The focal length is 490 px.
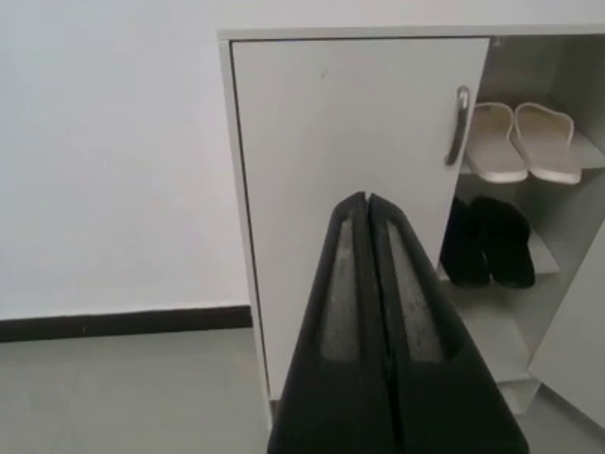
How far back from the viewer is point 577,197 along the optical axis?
734mm

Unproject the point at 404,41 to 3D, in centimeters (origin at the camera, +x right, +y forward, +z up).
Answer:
(9.4, 44.8, 17.0)

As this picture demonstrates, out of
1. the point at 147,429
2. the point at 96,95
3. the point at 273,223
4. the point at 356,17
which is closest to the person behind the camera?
the point at 356,17

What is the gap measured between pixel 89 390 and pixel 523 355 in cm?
88.2

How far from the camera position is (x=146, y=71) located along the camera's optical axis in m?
0.743

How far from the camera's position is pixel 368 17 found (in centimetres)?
44.8

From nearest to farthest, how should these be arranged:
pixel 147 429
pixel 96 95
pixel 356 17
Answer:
pixel 356 17 < pixel 96 95 < pixel 147 429

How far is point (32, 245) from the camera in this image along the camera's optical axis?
950mm

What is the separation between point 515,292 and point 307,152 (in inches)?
25.53

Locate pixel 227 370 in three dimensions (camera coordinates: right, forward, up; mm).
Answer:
(-160, 1067, -310)

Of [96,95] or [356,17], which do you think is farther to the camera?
[96,95]

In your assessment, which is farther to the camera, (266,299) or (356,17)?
(266,299)

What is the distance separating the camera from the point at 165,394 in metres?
1.032

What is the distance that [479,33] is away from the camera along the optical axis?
1.465 ft

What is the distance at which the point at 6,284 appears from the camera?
3.328 ft

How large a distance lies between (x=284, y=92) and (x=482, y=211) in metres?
0.532

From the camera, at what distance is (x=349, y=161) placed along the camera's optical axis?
52.8 cm

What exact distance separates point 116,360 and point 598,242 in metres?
0.961

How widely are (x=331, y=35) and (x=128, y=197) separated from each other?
577mm

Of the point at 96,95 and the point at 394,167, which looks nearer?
the point at 394,167

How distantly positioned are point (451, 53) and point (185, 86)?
0.442 metres

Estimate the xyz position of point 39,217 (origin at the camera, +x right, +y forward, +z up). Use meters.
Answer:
(-0.472, 0.908, 0.017)

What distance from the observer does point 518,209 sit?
0.923 metres
